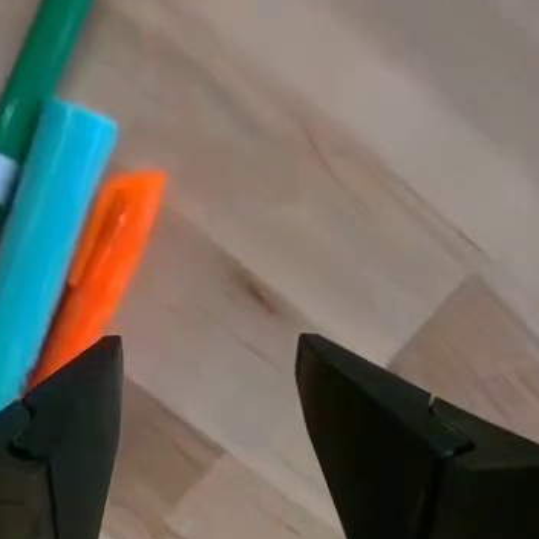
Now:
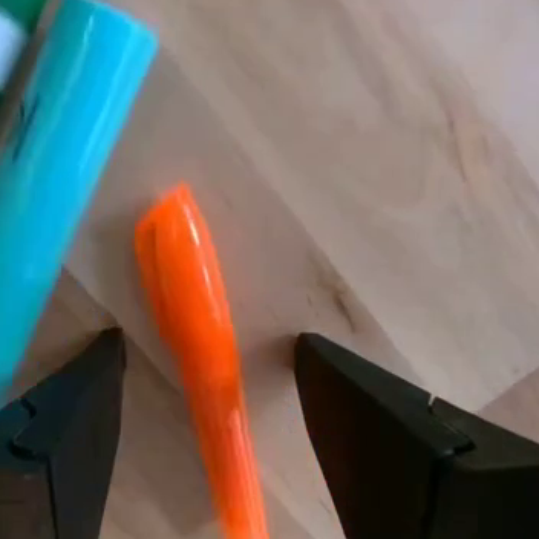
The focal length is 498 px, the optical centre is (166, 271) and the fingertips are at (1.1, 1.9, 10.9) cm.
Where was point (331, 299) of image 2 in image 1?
[246, 290]
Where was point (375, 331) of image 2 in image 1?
[292, 311]
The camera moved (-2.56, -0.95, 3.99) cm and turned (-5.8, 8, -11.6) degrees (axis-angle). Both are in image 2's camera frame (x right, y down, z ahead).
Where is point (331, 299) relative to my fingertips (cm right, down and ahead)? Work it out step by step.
Match in image 1: (246, 290)
Lens distortion: small
Without the rotation = (246, 290) rotated by (5.8, -8, 11.6) degrees = (176, 248)
Shift in x = 176 - 331 = -155 px
Pixels from centre = 176 - 166 = 10 px
Depth = (focal length · move right - pixels from centre · move ahead) / shift = (498 · (-2.56) - 10 · 3.99) / (-155) = (-1274.88 - 39.9) / (-155) = -1314.78 / (-155) = 8.5 cm
Right of the camera = (x - centre x) · depth / focal length = (331 - 166) · 8.5 / 498 = 2.8 cm
Down from the camera = (y - centre y) · depth / focal length = (299 - 271) · 8.5 / 498 = 0.5 cm
Offset = (right, down, depth) - fingertips = (2.8, 0.5, 8.5) - (1.1, 1.9, 10.9) = (1.7, -1.4, -2.4) cm
If I closed now, would that point be between the fingertips? no
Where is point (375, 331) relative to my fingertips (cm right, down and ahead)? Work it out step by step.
Match in image 1: (292, 311)
Lens distortion: small
Without the rotation = (292, 311) rotated by (5.8, -8, 11.6) degrees = (215, 277)
Shift in x = 215 - 375 = -160 px
Pixels from centre = 215 - 166 = 49 px
Depth = (focal length · move right - pixels from centre · move ahead) / shift = (498 · (-2.56) - 49 · 3.99) / (-160) = (-1274.88 - 195.51) / (-160) = -1470.39 / (-160) = 9.2 cm
Right of the camera = (x - centre x) · depth / focal length = (375 - 166) · 9.2 / 498 = 3.9 cm
Down from the camera = (y - centre y) · depth / focal length = (331 - 271) · 9.2 / 498 = 1.1 cm
Offset = (right, down, depth) - fingertips = (3.9, 1.1, 9.2) - (1.1, 1.9, 10.9) = (2.8, -0.8, -1.7) cm
If I closed now, would that point be between the fingertips? maybe
